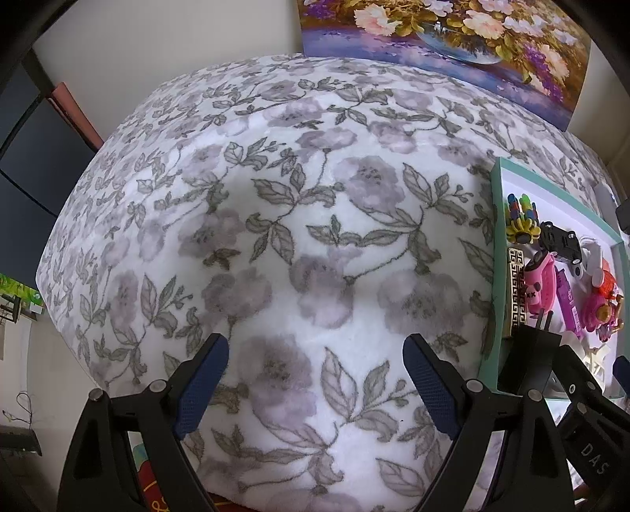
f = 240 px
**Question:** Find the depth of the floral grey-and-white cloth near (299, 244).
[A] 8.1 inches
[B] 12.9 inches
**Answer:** [A]

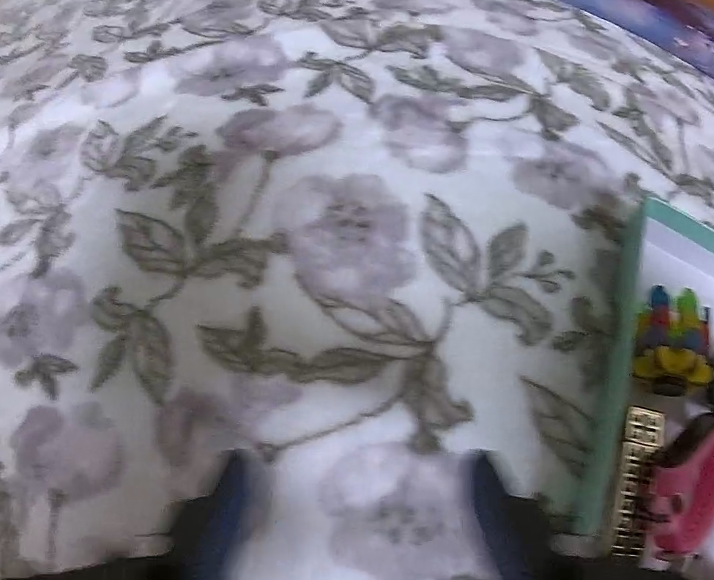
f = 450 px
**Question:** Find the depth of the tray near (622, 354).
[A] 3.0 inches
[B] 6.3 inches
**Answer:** [B]

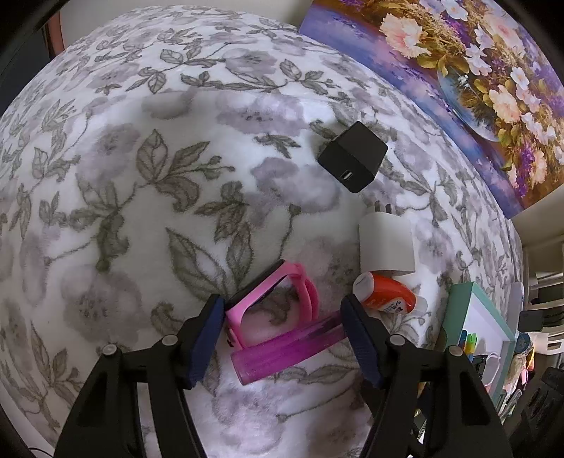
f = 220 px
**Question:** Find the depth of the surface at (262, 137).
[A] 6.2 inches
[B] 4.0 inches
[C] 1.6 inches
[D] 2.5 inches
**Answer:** [A]

